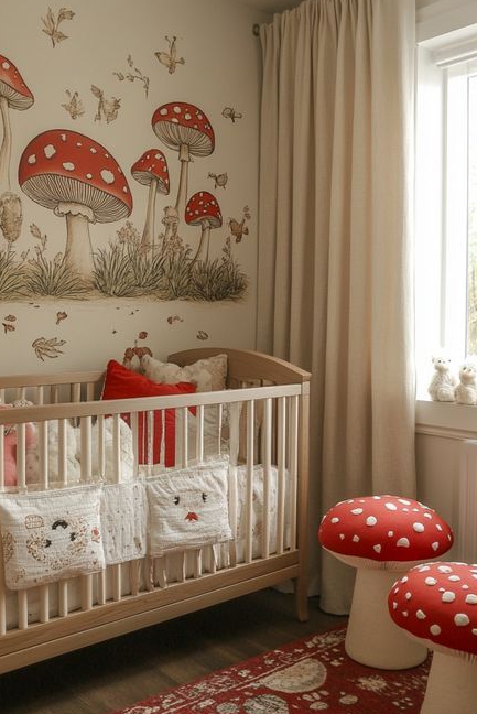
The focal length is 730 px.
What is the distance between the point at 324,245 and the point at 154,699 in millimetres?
1789

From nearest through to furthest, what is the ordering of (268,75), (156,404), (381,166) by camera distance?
(156,404)
(381,166)
(268,75)

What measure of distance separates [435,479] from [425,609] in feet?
2.97

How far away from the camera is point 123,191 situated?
2857mm

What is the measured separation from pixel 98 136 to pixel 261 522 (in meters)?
1.55

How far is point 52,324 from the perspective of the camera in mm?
2689

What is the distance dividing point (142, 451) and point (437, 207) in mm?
1429

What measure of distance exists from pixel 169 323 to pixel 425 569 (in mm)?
1475

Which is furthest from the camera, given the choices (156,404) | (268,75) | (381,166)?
(268,75)

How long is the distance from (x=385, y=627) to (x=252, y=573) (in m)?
0.48

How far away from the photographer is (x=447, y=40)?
2.68 metres

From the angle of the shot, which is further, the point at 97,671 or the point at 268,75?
the point at 268,75

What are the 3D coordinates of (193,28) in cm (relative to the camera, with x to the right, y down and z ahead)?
(-19, -135, 306)

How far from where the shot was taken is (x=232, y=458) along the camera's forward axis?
96.4 inches

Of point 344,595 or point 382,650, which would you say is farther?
point 344,595

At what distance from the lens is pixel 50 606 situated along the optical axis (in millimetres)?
2036

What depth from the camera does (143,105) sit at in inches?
114

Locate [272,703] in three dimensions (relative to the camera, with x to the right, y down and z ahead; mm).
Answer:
(98, 993, 2063)

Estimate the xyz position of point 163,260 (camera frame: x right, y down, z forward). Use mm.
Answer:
(-304, -390, 2990)

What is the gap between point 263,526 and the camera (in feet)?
8.35

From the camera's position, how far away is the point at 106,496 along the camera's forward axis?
6.85 feet

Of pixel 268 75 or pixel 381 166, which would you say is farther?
pixel 268 75

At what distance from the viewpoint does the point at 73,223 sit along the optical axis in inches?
107
